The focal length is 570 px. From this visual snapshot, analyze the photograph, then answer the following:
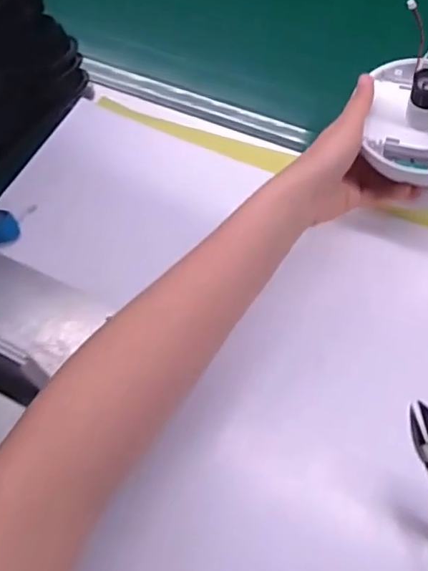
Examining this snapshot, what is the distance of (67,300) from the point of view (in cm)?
51.3

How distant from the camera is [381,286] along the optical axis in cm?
48.3

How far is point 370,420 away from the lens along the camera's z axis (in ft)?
1.469

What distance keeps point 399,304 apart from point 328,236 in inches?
3.35

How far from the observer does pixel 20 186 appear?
1.866 feet

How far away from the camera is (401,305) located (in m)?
0.473

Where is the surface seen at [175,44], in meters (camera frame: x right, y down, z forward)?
(-0.058, -0.351, 0.804)

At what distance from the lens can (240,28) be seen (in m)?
0.823

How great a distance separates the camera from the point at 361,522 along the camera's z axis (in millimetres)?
427

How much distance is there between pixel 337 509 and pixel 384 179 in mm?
237

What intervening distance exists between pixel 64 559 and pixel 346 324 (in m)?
0.245

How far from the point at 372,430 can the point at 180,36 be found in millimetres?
612

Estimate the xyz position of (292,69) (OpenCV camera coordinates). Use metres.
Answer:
(0.123, -0.344, 0.862)

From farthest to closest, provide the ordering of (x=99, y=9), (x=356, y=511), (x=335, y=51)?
(x=335, y=51) → (x=99, y=9) → (x=356, y=511)

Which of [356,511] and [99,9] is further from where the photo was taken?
[99,9]

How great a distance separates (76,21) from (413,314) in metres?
0.558

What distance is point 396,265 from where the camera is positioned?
0.488 m

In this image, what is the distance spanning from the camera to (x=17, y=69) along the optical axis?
55.2cm

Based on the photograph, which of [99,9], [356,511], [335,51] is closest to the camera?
[356,511]

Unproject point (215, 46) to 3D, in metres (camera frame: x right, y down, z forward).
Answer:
(0.000, -0.361, 0.826)

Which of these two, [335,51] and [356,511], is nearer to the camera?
[356,511]

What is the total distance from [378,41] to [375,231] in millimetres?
482
